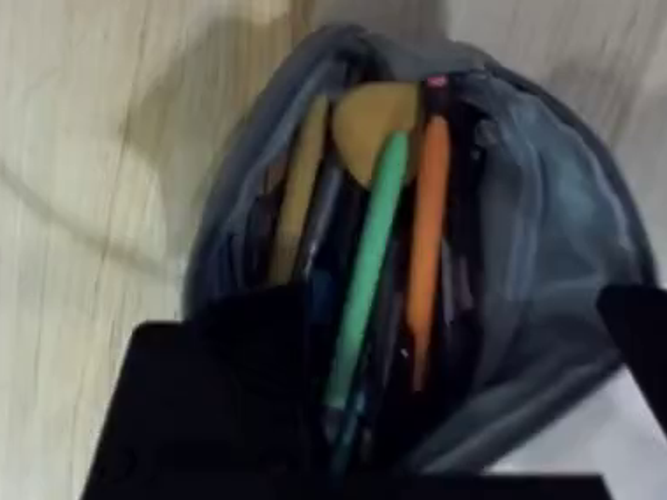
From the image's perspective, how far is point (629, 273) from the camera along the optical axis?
209mm

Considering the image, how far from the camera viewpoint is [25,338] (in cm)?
28.3

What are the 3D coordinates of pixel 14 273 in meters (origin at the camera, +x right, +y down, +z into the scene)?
(-0.138, 0.010, 0.272)

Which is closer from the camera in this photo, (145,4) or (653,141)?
(145,4)

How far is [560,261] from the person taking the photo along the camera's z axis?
0.714 feet

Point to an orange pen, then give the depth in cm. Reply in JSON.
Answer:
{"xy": [430, 243], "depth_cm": 23.3}

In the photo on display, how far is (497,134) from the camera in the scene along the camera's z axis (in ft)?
0.752

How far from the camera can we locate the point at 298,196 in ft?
0.791

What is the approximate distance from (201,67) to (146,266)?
88 mm

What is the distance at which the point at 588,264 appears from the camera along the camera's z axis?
215 mm

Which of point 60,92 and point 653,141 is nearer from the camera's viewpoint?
point 60,92

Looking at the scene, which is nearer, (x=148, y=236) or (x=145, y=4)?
(x=145, y=4)

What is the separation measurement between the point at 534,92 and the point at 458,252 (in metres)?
0.064

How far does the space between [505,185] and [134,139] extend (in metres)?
0.146

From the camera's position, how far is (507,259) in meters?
0.235

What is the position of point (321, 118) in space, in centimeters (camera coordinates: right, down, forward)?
(-0.5, -4.8, 23.3)

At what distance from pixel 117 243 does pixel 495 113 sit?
16.2 cm

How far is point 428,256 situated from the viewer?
23.5 centimetres
